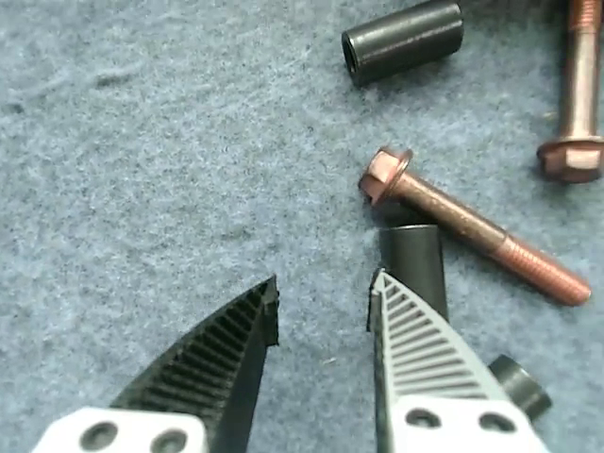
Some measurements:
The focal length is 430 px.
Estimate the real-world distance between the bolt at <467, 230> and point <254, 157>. 7.2 cm
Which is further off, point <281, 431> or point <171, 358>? Point <281, 431>
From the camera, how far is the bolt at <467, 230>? 12.6 cm
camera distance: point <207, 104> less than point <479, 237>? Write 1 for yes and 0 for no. 0
